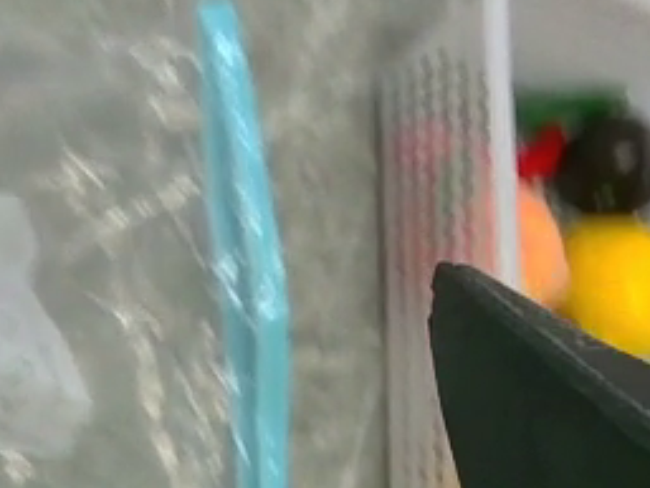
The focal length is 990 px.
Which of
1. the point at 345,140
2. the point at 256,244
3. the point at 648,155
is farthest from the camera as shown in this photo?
the point at 648,155

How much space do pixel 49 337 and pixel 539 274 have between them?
223 millimetres

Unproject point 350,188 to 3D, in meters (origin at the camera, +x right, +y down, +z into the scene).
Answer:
(0.012, -0.028, 0.504)

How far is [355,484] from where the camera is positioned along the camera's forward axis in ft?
1.595

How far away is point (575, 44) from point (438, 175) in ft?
0.469

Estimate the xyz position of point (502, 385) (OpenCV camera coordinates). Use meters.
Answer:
(0.021, 0.017, 0.124)

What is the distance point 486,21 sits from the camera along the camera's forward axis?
0.424 metres

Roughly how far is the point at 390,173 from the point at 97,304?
0.572 ft

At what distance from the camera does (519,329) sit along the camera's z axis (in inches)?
4.70

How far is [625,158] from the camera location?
574mm

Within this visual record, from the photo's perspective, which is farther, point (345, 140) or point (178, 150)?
point (345, 140)

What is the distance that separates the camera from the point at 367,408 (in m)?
0.497

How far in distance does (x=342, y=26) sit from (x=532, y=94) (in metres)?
0.128

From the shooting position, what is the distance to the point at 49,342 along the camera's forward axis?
38.1cm

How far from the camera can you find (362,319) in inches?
19.74

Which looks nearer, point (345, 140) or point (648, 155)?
point (345, 140)

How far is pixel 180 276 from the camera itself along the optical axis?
0.428 m

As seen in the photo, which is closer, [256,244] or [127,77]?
[127,77]

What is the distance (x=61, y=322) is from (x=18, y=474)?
59mm

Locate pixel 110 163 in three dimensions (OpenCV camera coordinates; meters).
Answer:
(-0.090, -0.034, 0.408)

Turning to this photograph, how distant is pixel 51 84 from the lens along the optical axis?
39.1cm

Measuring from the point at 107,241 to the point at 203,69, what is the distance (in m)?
0.096

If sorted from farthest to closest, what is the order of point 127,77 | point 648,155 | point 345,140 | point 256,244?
point 648,155, point 345,140, point 256,244, point 127,77
